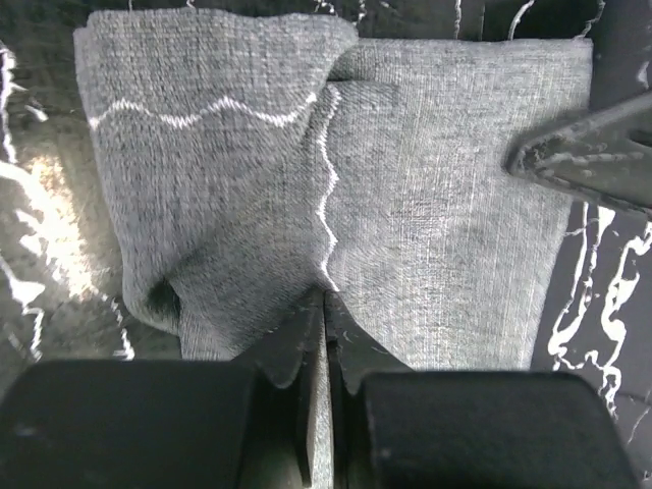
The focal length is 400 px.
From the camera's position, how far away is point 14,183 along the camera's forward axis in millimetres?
110

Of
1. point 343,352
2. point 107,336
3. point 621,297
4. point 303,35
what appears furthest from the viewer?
point 621,297

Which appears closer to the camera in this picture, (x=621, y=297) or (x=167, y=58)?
(x=167, y=58)

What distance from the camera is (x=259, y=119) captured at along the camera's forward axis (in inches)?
4.33

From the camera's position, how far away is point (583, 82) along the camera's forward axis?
5.36 inches

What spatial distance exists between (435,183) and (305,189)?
50 millimetres

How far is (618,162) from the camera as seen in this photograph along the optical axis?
0.130 m

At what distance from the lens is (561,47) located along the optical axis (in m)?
0.133

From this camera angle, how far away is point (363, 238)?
0.467 feet

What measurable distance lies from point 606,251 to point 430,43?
15.9 centimetres

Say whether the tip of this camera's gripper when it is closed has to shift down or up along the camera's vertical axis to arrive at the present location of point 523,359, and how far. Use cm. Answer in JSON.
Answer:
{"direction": "down", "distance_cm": 3.2}

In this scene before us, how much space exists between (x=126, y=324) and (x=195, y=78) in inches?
3.29

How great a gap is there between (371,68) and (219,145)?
0.173 ft

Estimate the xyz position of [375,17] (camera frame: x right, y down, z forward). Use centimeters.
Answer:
(1.6, -7.5, 12.9)

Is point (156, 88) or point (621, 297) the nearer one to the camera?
point (156, 88)

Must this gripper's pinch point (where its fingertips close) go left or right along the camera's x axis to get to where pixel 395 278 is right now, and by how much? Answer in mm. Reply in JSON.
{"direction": "right", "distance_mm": 28}

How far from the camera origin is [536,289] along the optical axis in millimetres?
167

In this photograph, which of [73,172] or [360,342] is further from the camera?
[73,172]

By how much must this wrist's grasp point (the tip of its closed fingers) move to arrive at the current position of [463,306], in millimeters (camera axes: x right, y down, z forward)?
(58, 5, 16)

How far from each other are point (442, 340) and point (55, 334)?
14.4 cm

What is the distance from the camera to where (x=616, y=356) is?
9.87 inches

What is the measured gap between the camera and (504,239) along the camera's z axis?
0.515ft

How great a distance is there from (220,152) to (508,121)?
0.099 meters

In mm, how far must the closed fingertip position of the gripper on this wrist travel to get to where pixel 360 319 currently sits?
17

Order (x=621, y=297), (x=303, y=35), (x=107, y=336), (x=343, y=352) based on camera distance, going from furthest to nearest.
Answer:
(x=621, y=297)
(x=107, y=336)
(x=303, y=35)
(x=343, y=352)

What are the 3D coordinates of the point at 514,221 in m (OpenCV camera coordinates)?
(0.074, -0.010, 0.155)

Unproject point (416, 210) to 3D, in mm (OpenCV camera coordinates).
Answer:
(33, -14, 146)
